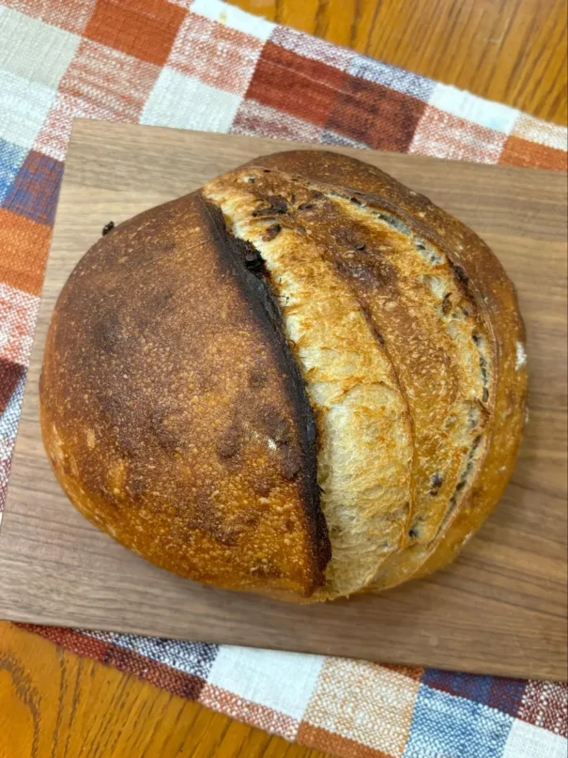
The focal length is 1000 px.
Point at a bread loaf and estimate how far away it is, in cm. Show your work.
Location: (288, 379)
Edges: (40, 394), (525, 368)
Apparent size = sqrt((525 - 40)^2 + (394 - 368)^2) = 486 px
Physical size: about 23.5 cm
Distance = focal length * physical size / apparent size = 1000 * 23.5 / 486 = 48.4 cm
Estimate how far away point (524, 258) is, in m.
0.615
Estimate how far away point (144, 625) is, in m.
0.572
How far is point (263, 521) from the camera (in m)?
0.473
